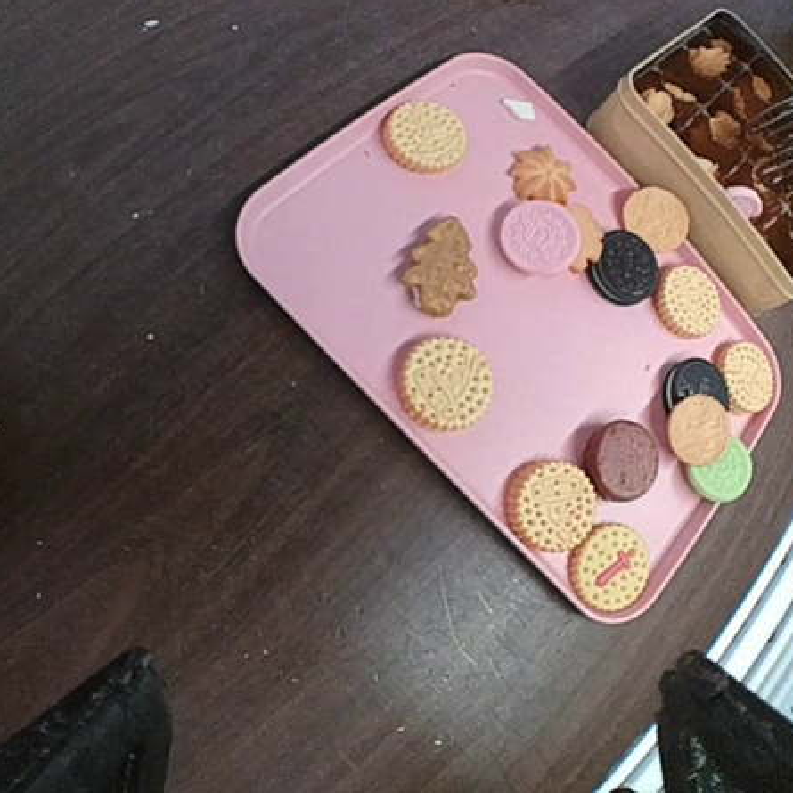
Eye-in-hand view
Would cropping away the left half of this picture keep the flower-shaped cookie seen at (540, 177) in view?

yes

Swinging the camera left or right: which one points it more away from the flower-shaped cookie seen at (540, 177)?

left

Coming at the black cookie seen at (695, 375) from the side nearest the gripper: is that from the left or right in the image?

left

